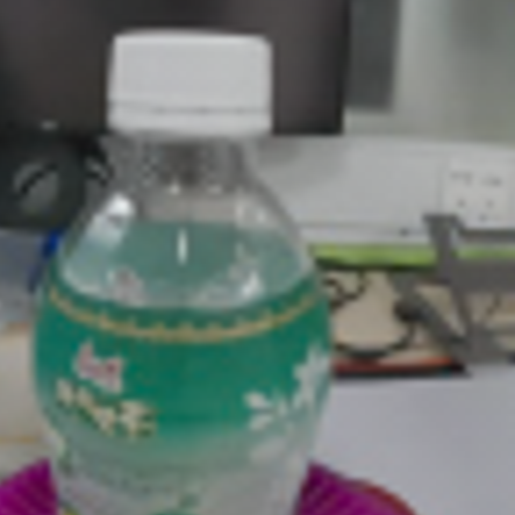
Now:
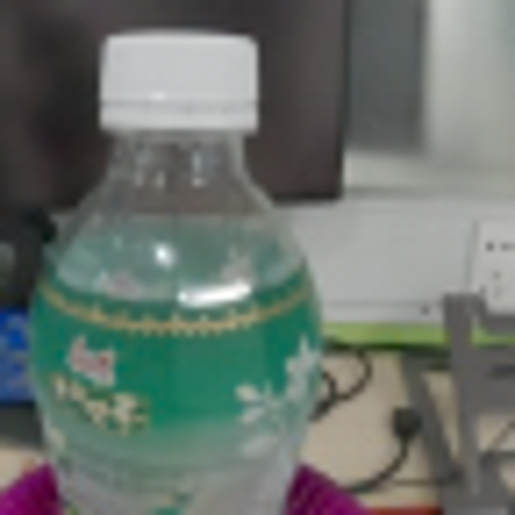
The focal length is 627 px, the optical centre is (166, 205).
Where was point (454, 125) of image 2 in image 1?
[423, 82]
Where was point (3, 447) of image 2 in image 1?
hidden
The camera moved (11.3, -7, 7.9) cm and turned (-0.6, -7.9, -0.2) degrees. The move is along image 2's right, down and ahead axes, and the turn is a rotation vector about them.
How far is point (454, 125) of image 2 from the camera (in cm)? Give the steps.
In image 1: (423, 82)
Lens distortion: too large to triangulate
Estimated depth: about 53.0 cm
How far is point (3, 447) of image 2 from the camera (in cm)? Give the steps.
In image 1: hidden, so can't triangulate
Estimated depth: about 41.6 cm
